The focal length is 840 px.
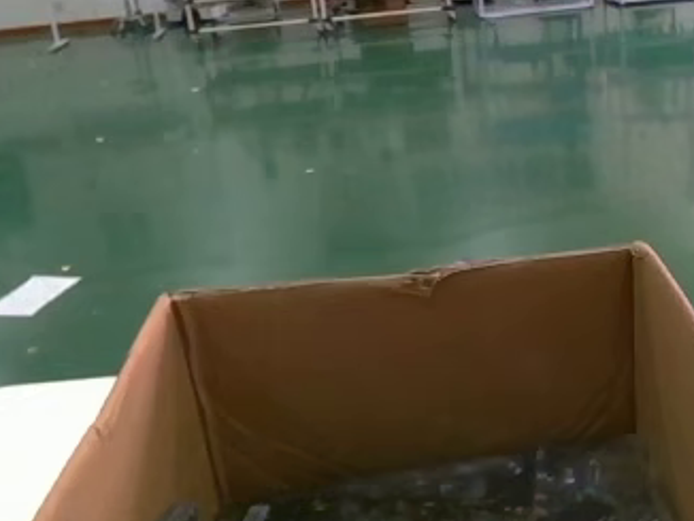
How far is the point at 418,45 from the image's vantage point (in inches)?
214.83

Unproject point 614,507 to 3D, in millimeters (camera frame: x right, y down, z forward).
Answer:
(132, 122, 411)

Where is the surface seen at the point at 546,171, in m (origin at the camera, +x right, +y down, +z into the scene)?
(0.761, -0.340, 3.127)

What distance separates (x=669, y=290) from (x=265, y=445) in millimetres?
225

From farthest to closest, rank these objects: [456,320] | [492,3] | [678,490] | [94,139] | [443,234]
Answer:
1. [492,3]
2. [94,139]
3. [443,234]
4. [456,320]
5. [678,490]

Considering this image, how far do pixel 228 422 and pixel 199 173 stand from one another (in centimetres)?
324.1

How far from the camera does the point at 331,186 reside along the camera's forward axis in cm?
328.1

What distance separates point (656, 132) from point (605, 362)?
319.1cm

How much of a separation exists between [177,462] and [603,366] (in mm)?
215

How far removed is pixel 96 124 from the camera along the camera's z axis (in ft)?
14.86

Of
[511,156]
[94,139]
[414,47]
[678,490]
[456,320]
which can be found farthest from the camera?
[414,47]

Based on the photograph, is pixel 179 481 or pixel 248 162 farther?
pixel 248 162

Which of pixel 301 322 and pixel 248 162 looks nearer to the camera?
pixel 301 322

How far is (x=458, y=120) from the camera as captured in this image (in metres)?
3.85

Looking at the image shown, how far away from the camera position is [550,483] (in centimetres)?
43.5

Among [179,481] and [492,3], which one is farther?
[492,3]

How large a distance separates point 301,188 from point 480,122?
1.00 m

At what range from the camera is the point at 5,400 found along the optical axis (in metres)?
0.66

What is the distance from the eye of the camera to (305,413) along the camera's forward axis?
0.45 m

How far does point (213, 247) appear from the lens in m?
2.89

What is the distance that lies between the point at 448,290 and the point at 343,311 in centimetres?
5.3

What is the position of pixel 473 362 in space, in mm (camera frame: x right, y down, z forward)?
(66, 52, 434)

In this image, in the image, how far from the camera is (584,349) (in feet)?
1.41
